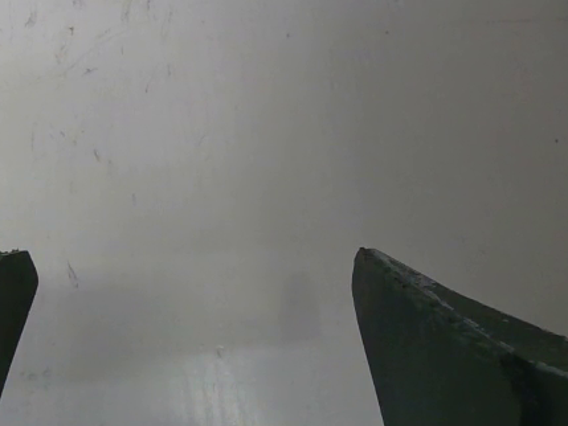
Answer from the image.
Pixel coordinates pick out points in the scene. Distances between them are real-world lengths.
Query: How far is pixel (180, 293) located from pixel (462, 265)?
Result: Around 95 millimetres, point to point.
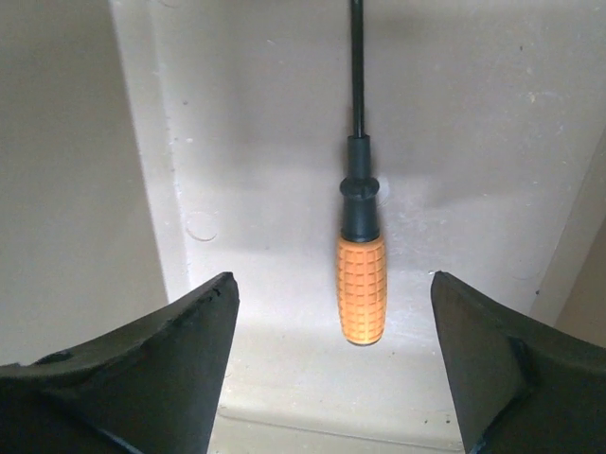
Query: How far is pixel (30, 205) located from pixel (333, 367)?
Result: Around 167 millimetres, point to point.
